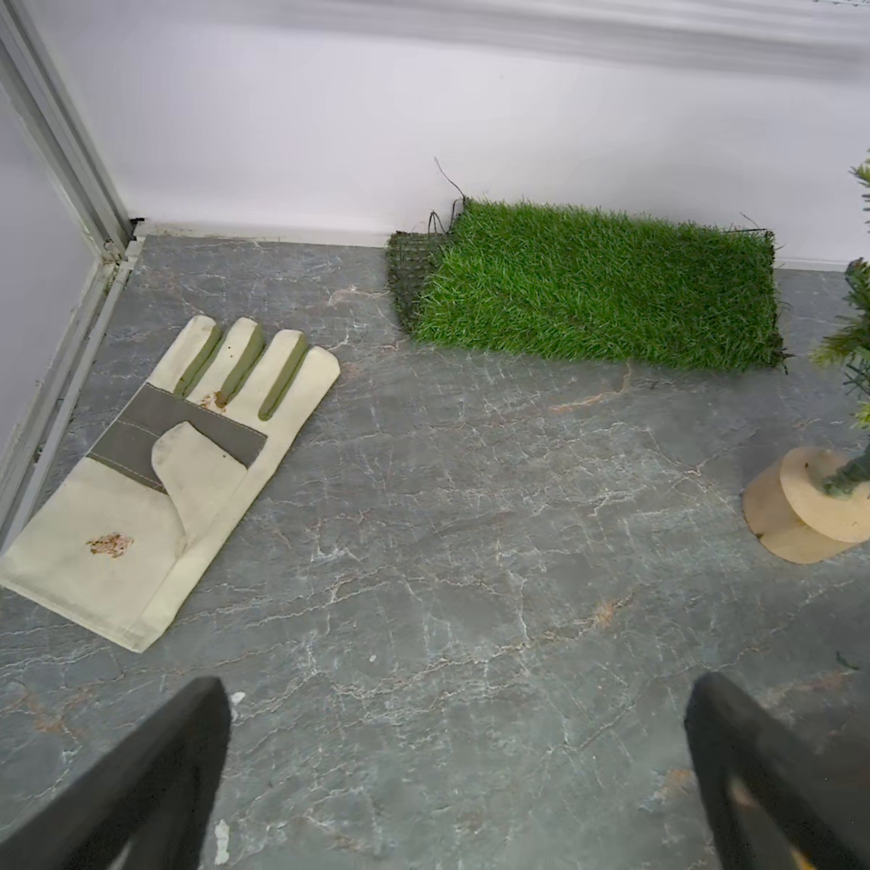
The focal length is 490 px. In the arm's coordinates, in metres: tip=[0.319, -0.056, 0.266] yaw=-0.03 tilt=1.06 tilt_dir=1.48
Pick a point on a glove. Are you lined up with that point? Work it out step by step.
Glove: pixel (167, 481)
Going straight down, the gripper lands at: (402, 757)
Error right in the picture ~ -0.184 m
Error up in the picture ~ 0.163 m
Picture right, in the arm's axes = (cos(yaw), sin(yaw)) = (cos(-0.03), sin(-0.03)) = (1.000, -0.030)
Picture up, in the arm's axes = (-sin(yaw), cos(yaw)) = (0.030, 1.000)
Move = error right * picture right + error up * picture up = -0.184 * (1.000, -0.030) + 0.163 * (0.030, 1.000) = (-0.179, 0.169) m
Goal = tip + move = (0.319, -0.056) + (-0.179, 0.169) = (0.140, 0.113) m
Distance to move = sqrt((-0.179)**2 + 0.169**2) = 0.246 m
Lined up (within 0.02 m)? 0.246 >= 0.02, so no
